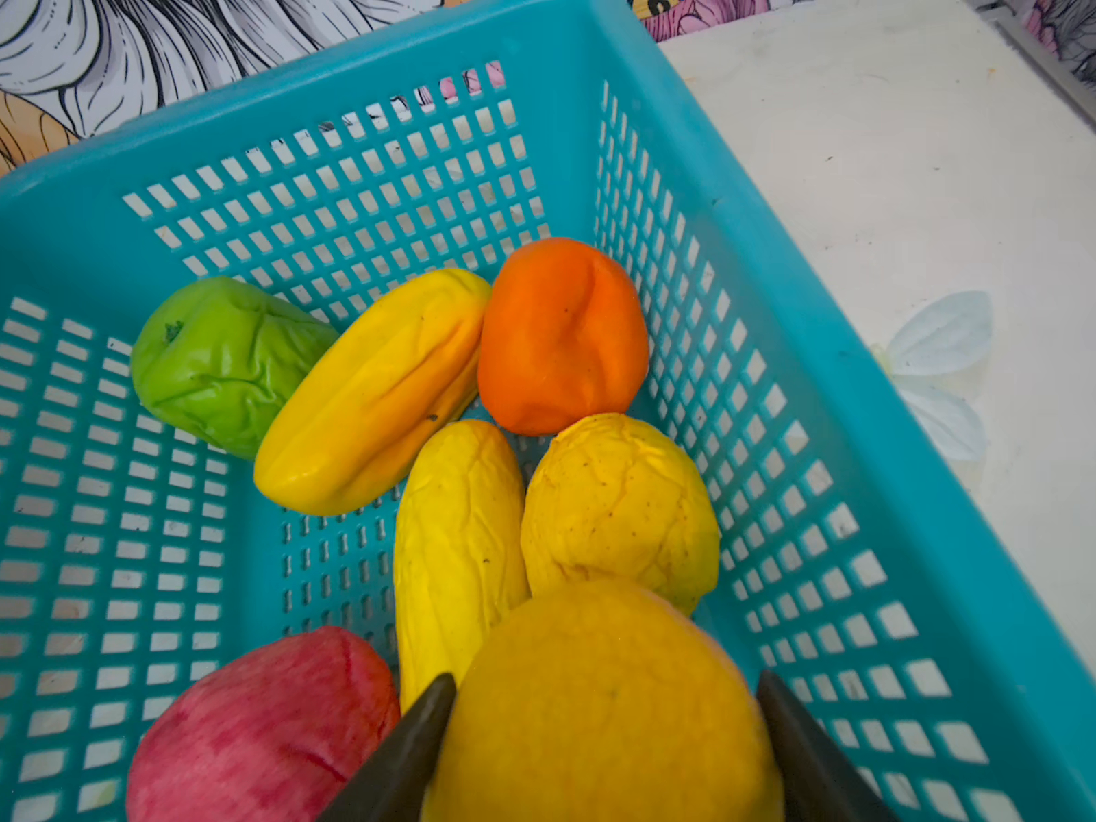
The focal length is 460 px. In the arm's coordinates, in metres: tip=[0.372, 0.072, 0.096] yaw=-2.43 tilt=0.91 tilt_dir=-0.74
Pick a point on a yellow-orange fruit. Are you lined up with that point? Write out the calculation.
Yellow-orange fruit: pixel (603, 727)
Spot straight below the gripper: (601, 699)
Offset right in the picture ≈ 0.005 m
Offset up in the picture ≈ -0.002 m
Picture right, in the arm's axes = (cos(yaw), sin(yaw)) = (cos(-2.43), sin(-2.43)) = (-0.757, -0.653)
Picture up, in the arm's axes = (-sin(yaw), cos(yaw)) = (0.653, -0.757)
Move = offset right × picture right + offset up × picture up = 0.005 × (-0.757, -0.653) + (-0.002) × (0.653, -0.757) = (-0.005, -0.002) m
Target = tip + move = (0.372, 0.072) + (-0.005, -0.002) = (0.367, 0.070) m
Length of the move = √((-0.005)² + (-0.002)²) = 0.005 m
Lined up (within 0.02 m)? 0.005 < 0.02, so yes
